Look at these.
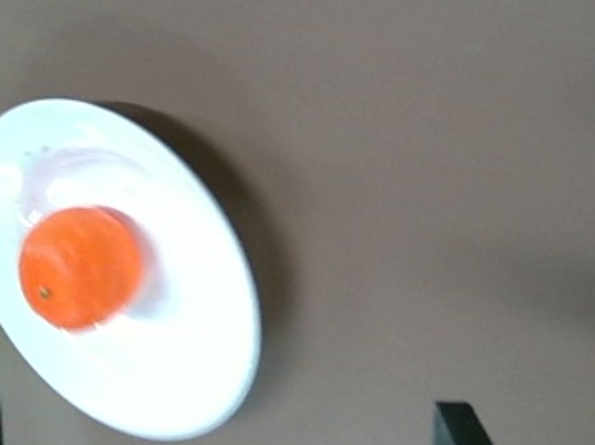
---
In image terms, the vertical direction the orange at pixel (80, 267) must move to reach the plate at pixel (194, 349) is down.
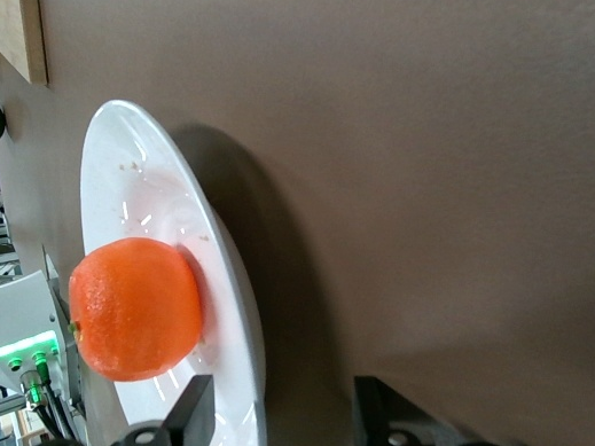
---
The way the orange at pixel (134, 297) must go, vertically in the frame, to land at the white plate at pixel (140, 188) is up.
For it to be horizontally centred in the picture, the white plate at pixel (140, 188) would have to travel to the right.
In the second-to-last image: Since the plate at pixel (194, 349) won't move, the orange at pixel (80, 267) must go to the right in the image to meet it.
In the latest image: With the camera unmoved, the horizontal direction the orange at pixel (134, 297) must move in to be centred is right.
